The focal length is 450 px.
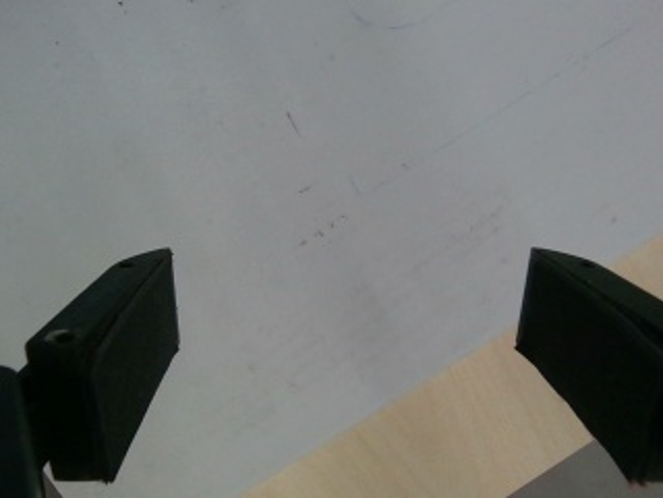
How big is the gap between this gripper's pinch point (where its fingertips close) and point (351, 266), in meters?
0.163

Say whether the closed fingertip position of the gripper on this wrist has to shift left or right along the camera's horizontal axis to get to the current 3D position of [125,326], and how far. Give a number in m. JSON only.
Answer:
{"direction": "left", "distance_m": 0.036}

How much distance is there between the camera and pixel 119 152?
24.9 centimetres

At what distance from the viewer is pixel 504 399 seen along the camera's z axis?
1.013 ft

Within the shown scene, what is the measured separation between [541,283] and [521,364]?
240 mm

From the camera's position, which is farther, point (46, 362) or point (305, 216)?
point (305, 216)

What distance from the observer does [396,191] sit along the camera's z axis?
0.276 meters

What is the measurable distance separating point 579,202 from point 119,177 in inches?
11.13

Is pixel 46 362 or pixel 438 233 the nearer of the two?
pixel 46 362

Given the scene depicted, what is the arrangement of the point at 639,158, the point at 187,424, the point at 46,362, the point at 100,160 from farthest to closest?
1. the point at 639,158
2. the point at 187,424
3. the point at 100,160
4. the point at 46,362

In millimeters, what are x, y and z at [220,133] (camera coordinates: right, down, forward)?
(-64, -66, 256)

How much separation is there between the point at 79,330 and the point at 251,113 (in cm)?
21.4

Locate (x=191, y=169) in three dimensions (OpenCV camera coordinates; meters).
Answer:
(-0.081, -0.046, 0.255)

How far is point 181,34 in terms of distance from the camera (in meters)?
0.248

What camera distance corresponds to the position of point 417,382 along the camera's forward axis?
0.291 metres

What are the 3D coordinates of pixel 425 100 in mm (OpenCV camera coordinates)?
(56, -89, 274)

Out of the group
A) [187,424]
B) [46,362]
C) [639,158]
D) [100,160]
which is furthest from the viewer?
[639,158]

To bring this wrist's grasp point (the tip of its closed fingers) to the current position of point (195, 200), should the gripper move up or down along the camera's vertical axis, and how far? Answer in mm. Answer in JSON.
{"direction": "up", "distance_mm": 37}

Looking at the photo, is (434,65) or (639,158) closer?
(434,65)

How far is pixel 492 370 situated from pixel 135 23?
30.5 centimetres

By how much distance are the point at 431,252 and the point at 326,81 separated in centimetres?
12.1

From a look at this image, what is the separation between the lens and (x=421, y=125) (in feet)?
0.901

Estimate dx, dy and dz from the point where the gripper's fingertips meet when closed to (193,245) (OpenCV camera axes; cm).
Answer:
(-8.3, -1.0, 14.7)

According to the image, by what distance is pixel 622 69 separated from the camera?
291 mm

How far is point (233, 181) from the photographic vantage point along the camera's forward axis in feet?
0.852

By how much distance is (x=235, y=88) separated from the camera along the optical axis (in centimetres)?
25.5

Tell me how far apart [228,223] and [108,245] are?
0.070 metres
